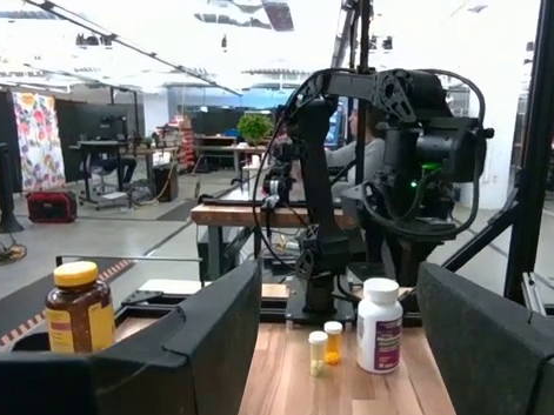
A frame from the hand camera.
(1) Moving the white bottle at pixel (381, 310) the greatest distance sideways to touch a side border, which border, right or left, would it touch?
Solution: left
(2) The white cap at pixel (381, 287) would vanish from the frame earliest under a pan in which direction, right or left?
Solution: left
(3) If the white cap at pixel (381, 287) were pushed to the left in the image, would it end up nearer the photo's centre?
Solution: yes
